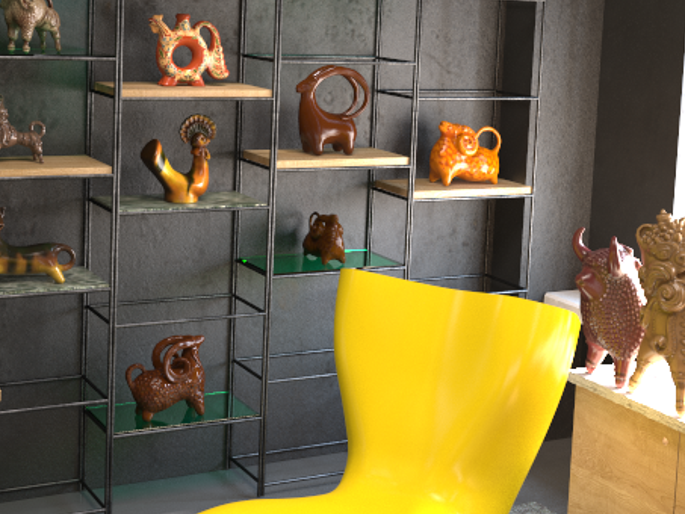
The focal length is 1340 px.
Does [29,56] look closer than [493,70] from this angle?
Yes

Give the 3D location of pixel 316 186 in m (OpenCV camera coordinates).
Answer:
(-0.09, -0.24, 4.51)

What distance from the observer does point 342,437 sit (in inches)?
187

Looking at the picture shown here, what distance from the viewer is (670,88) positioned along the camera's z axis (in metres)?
4.42

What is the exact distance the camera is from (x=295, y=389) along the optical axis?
4628mm

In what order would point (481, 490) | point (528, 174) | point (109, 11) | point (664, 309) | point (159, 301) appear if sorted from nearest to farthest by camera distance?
point (481, 490)
point (664, 309)
point (109, 11)
point (159, 301)
point (528, 174)

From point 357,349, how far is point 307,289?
3.67 feet

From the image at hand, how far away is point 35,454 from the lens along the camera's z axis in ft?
13.9

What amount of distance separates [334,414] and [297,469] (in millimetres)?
246

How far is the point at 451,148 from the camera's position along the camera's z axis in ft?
14.8

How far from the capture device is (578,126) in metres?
4.75

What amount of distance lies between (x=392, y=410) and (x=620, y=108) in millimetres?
1748

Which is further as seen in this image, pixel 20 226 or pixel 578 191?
pixel 578 191

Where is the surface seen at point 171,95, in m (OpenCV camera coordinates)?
(-0.50, -0.47, 3.93)

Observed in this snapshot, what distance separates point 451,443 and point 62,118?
1.60 metres

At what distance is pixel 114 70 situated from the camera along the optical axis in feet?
13.5

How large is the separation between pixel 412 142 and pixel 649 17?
946 millimetres

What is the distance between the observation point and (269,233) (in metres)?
4.16

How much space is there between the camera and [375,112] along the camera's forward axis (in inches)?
179

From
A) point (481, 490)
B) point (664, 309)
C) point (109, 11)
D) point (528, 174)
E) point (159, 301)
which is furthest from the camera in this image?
point (528, 174)

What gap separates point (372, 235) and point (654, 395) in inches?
49.6

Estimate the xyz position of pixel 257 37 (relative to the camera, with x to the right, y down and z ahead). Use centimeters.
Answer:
(-27, -71, 430)
